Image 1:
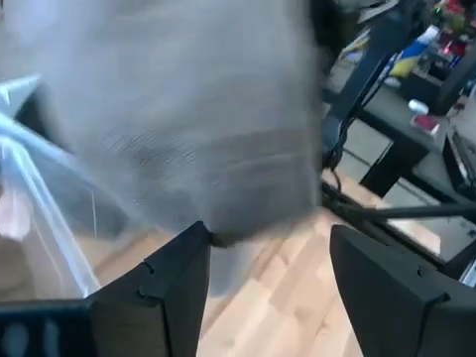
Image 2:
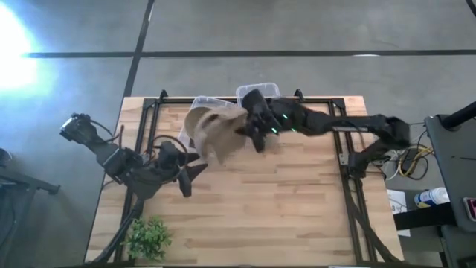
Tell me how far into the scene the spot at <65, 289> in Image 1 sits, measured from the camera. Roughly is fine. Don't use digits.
thirteen inches
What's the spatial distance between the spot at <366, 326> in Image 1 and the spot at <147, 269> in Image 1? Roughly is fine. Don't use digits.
two inches
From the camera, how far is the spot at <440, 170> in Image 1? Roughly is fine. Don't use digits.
forty inches
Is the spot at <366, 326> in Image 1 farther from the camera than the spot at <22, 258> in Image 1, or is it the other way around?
the spot at <22, 258> in Image 1
